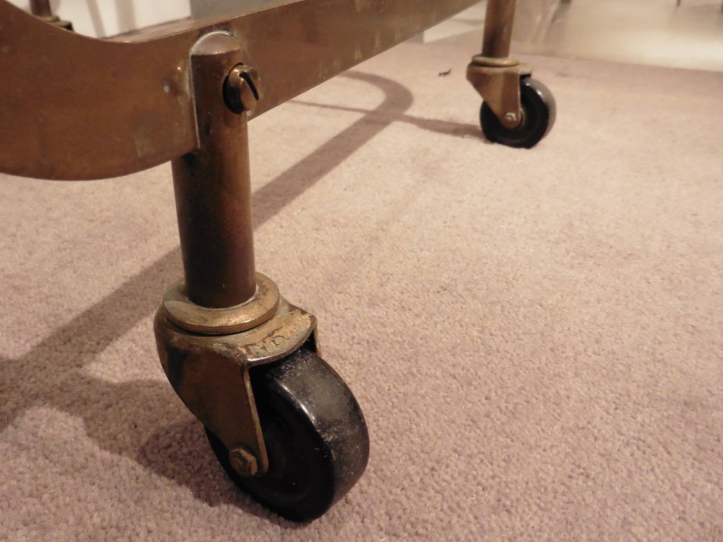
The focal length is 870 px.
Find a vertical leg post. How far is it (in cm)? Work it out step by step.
Location: (215, 185)
Opposite edges: (212, 35), (217, 305)
Apparent size = sqrt((217 - 212)^2 + (305 - 35)^2) = 270 px
Physical size ≈ 7.4 cm
Depth = focal length * physical size / apparent size = 870 * 7.4 / 270 = 23.8 cm
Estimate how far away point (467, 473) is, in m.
0.286
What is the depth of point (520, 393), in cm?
32.0
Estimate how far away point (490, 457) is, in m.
0.292
